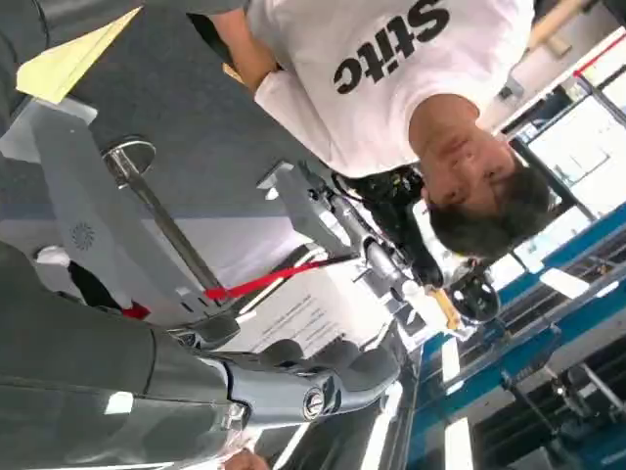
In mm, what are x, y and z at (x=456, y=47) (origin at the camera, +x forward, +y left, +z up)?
(759, -251, 330)

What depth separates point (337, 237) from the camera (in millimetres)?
3567

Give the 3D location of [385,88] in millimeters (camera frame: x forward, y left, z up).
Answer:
(799, -134, 272)

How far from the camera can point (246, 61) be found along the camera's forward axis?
2.935 feet

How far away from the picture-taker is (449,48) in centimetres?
75.9

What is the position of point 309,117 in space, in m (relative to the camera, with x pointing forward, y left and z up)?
(0.900, 0.009, 0.250)

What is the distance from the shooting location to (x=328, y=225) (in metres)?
3.653

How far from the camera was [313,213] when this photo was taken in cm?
359.8

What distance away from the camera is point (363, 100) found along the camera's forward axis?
2.704 feet

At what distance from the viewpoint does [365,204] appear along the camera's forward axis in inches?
83.20

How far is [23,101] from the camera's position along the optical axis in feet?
4.482

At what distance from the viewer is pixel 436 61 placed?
2.488 ft
